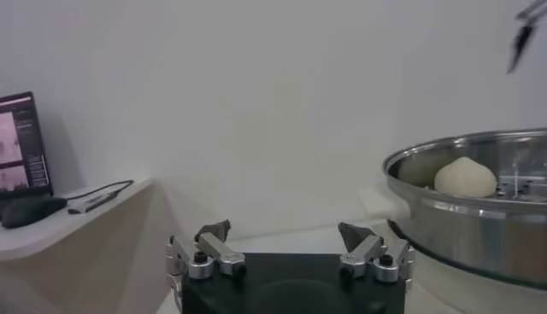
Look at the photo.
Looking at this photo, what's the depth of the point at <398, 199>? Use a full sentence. From the viewpoint of this photo, the point at <398, 199> is 320 mm away.
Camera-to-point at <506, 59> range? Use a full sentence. Relative to the camera, the point at <506, 59> sits at a depth of 597 mm.
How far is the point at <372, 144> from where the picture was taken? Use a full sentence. From the viewpoint of this photo, the point at <372, 144> is 666 mm away.
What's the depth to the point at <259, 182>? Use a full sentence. From the look of it, the point at <259, 182> is 709 mm from the camera.
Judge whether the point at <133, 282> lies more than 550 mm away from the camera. Yes
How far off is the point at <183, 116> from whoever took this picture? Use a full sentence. The camera is separated from the point at <183, 116> by 691 mm.
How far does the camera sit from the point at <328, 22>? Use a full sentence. The depth of the point at <328, 22> is 622 mm.
